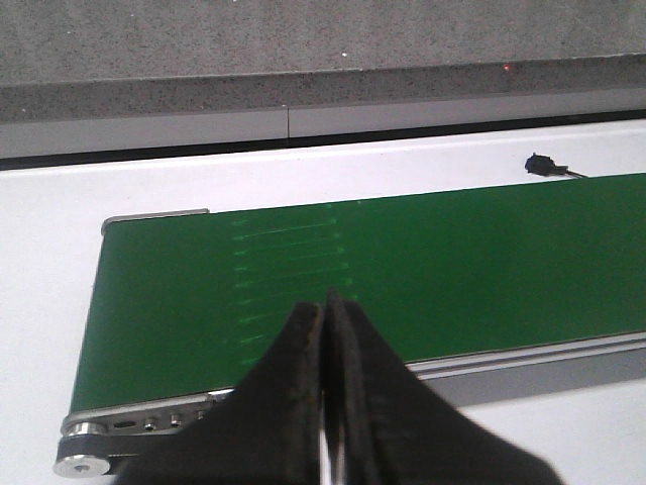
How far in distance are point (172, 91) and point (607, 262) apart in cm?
41.0

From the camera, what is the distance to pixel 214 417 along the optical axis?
69 millimetres

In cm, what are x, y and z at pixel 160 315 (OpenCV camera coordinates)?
(-10.5, 6.2, 32.1)

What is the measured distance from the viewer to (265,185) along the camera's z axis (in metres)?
0.519

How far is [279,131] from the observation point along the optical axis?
56.0 centimetres

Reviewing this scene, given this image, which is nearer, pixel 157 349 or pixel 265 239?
pixel 157 349

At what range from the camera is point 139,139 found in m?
0.537

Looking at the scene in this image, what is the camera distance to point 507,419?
0.348 m

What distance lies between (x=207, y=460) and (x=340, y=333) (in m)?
0.047

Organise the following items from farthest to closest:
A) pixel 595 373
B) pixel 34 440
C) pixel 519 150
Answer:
pixel 519 150, pixel 595 373, pixel 34 440

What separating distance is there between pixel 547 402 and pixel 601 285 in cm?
9.1

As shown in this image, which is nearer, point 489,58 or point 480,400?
point 480,400

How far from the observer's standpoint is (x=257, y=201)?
50.1 centimetres

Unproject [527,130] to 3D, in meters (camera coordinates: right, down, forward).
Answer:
(0.247, -0.108, 0.605)

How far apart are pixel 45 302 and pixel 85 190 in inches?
5.48

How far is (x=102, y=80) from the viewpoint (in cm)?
47.3

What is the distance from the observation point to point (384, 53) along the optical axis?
533 mm

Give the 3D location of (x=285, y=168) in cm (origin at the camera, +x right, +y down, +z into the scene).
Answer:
(-4.2, -5.7, 54.0)

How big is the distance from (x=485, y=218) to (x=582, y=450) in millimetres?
172

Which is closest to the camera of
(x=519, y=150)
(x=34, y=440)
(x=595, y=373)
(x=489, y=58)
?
(x=34, y=440)

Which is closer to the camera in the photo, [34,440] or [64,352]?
[34,440]

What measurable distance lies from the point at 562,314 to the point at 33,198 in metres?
0.481

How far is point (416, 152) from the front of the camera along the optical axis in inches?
22.40
